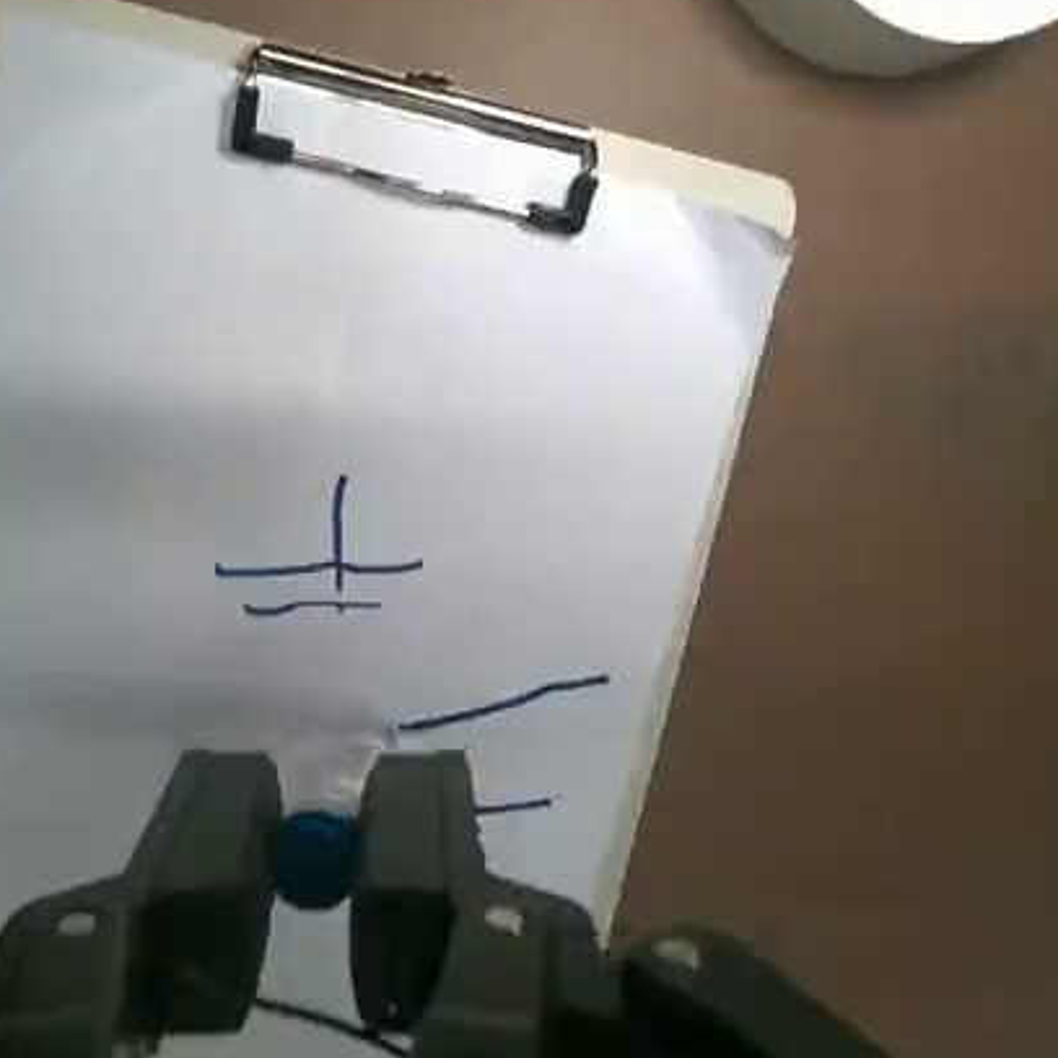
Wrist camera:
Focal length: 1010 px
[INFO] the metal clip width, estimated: 3.0 centimetres
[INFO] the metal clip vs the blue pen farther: the metal clip
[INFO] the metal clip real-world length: 9.5 centimetres
